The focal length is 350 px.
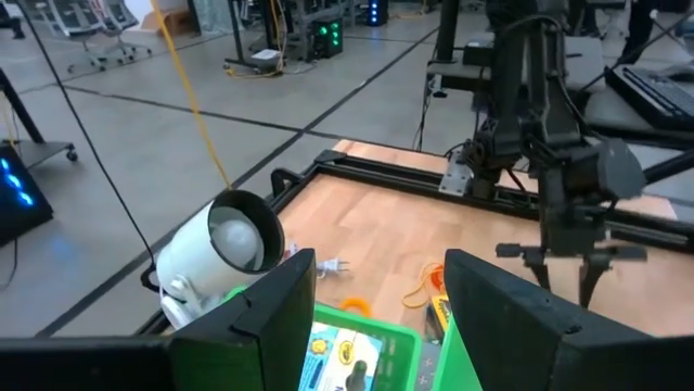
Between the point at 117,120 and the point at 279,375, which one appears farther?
the point at 117,120

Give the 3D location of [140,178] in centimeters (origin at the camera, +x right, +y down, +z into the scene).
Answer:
(-146.7, -14.3, 244.5)

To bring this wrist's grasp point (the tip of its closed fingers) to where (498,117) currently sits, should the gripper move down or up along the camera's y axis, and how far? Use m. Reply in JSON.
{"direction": "up", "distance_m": 0.154}

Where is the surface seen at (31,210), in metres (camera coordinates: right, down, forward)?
(-1.844, 0.064, 2.017)

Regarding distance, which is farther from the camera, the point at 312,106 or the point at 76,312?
the point at 312,106

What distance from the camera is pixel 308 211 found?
27.99 inches

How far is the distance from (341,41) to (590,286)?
5130mm

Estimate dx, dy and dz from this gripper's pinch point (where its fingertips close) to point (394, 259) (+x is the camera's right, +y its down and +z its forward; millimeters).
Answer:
(65, 83, 489)

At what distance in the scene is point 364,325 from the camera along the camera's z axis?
254mm

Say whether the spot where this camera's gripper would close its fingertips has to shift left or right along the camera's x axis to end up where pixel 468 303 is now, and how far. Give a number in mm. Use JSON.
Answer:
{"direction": "right", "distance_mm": 21}

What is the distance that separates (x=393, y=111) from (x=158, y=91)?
262.7 centimetres

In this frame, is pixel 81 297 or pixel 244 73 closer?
pixel 81 297

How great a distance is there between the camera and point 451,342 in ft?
0.80

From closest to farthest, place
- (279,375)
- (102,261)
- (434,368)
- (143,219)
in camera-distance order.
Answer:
(279,375) → (434,368) → (102,261) → (143,219)

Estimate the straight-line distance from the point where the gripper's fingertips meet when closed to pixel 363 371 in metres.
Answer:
0.15

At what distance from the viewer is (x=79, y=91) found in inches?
154.83

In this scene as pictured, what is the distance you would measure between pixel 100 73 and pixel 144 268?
4031 mm

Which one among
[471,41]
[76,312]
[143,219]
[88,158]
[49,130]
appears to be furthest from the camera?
[49,130]

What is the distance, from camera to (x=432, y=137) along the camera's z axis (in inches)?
111.84

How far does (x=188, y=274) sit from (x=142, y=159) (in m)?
2.67

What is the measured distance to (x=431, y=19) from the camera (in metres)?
6.32

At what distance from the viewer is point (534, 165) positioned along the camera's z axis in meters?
0.51

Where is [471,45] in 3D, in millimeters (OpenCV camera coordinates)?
(352, -446, 1014)

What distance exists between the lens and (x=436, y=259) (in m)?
0.60

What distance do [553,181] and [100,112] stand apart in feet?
13.57

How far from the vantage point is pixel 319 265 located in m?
0.57

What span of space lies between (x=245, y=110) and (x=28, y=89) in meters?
2.76
